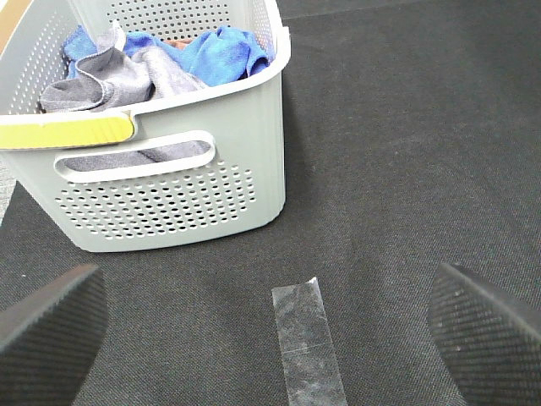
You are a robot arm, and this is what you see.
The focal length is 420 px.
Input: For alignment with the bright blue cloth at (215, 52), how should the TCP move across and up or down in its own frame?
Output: 5.8 centimeters left, then 4.2 centimeters up
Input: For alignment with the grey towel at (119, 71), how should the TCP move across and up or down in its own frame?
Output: 16.5 centimeters left, then 2.3 centimeters up
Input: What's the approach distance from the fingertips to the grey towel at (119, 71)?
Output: about 39.5 centimeters
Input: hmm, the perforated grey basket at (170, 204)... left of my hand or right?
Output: left
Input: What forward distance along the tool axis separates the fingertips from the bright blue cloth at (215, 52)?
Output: about 43.0 centimeters
